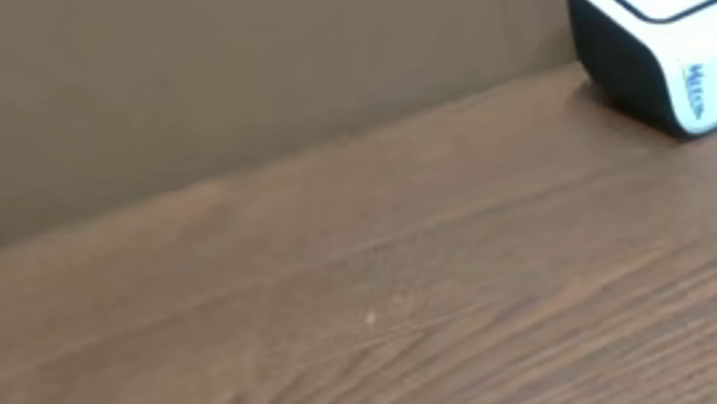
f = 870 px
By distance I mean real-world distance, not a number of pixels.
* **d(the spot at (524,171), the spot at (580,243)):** 93 millimetres.
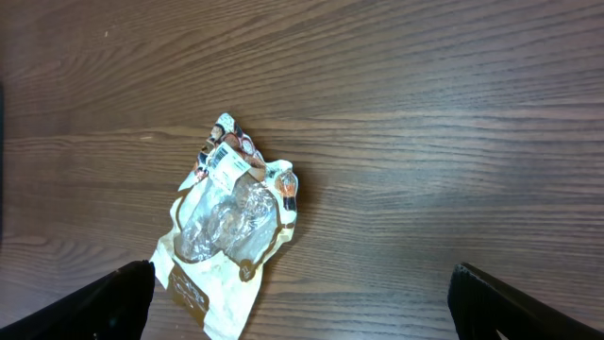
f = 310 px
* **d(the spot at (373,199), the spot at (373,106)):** 88 millimetres.
